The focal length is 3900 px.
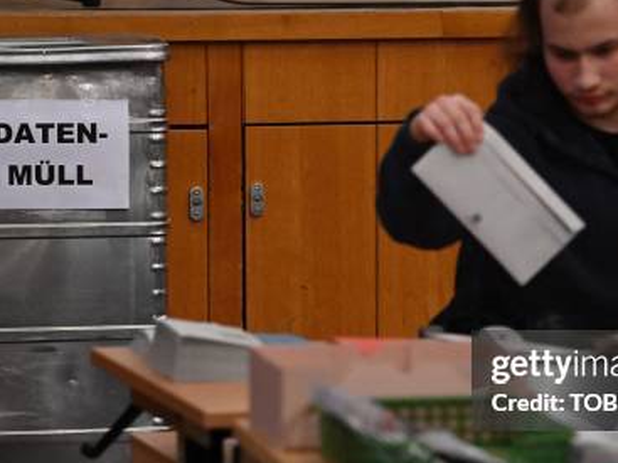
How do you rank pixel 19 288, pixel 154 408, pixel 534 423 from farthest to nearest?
pixel 19 288, pixel 154 408, pixel 534 423

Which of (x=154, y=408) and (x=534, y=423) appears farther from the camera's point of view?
(x=154, y=408)

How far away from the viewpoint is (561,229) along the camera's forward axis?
5.23 meters

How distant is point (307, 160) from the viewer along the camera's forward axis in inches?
363

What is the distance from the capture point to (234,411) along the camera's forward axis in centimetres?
515

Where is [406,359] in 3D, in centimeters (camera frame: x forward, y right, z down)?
(455, 11, 15)

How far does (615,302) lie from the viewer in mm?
5724

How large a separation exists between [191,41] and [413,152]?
3.41 metres

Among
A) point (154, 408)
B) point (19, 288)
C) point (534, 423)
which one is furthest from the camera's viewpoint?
point (19, 288)

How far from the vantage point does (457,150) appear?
5.21m

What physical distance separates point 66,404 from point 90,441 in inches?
3.8

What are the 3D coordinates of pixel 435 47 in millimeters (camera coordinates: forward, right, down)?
(9221, 299, -434)

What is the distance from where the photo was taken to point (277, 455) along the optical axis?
452 cm

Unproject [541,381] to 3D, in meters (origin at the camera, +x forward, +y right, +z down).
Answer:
(4.89, 0.29, 0.19)

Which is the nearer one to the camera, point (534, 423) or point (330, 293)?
point (534, 423)

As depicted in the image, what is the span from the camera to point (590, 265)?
19.0ft

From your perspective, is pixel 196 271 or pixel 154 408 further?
pixel 196 271

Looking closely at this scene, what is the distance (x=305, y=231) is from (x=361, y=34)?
0.50m

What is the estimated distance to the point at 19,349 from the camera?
8.28 metres

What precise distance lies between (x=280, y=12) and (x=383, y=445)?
4.91 m

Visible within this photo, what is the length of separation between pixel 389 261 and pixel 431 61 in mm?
496

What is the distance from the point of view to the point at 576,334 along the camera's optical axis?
5.64m

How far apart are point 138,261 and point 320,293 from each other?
41.0 inches
